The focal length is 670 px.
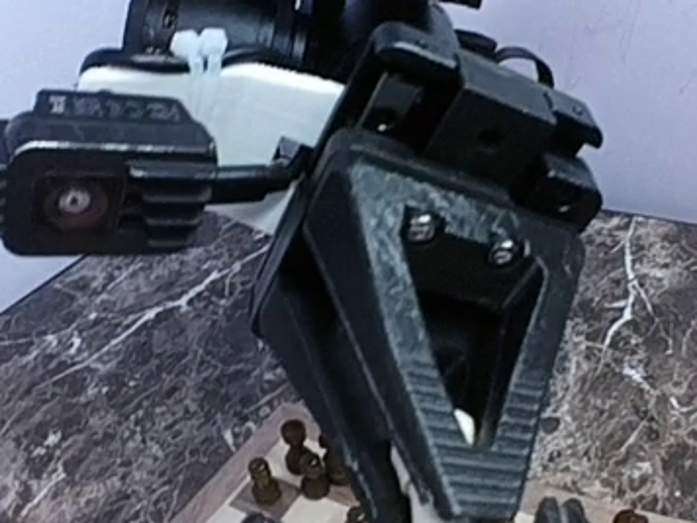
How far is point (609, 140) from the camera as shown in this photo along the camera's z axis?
659mm

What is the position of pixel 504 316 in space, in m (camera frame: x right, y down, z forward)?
(0.037, 0.013, 0.157)

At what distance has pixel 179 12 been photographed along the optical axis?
209 millimetres

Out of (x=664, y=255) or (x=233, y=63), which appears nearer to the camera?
(x=233, y=63)

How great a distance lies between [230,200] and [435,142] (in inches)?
2.15

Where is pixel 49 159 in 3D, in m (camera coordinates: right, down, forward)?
(-0.061, -0.019, 0.127)

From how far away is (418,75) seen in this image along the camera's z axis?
0.494 feet

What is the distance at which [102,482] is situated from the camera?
0.40m

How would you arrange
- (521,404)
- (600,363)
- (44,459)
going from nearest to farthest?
(521,404) < (44,459) < (600,363)

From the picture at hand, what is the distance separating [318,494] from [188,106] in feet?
0.81

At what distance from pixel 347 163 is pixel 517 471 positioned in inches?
2.87

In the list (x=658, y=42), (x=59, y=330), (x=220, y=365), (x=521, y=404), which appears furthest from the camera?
(x=658, y=42)

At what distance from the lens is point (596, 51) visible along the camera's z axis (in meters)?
0.62

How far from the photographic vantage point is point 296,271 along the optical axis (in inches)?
6.49

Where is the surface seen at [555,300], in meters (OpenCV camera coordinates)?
(0.047, 0.009, 0.149)

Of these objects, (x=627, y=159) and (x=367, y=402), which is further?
(x=627, y=159)

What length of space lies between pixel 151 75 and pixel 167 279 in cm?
46.1

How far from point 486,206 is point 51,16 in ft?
1.87

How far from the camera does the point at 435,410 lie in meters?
0.12

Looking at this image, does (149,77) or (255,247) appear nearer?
(149,77)

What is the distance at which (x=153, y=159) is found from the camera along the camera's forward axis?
0.457ft

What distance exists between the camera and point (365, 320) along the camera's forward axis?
5.29 inches

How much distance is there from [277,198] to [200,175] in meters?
0.04
